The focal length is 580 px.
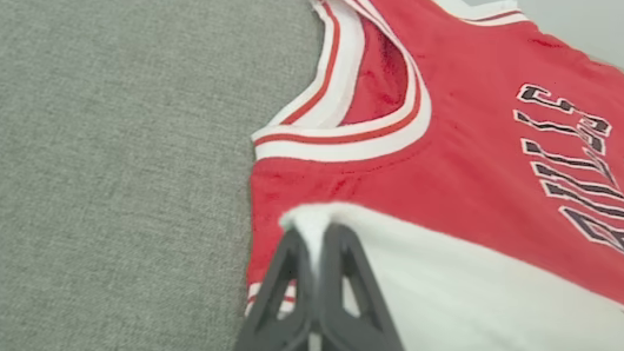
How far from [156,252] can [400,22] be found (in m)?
0.232

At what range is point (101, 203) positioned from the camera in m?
0.204

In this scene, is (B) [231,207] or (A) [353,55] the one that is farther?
(A) [353,55]

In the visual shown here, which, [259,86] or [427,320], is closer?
[427,320]

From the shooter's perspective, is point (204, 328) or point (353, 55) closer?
point (204, 328)

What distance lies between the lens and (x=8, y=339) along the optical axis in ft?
0.545

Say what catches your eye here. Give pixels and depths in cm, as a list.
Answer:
- jersey [496,169]: 28.3 cm

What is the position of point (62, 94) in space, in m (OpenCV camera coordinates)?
(-0.100, -0.032, 0.232)

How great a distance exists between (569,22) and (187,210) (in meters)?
0.631

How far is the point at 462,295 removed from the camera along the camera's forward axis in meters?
0.138

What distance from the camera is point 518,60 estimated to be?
39.8 centimetres

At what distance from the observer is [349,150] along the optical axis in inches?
10.12

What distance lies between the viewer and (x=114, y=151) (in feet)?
0.723

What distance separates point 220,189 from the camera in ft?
0.735

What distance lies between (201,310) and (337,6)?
8.48 inches

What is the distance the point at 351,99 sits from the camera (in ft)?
0.939

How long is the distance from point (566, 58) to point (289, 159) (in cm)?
29.4

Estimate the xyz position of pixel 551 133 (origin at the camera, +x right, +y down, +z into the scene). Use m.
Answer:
(0.140, -0.024, 0.337)
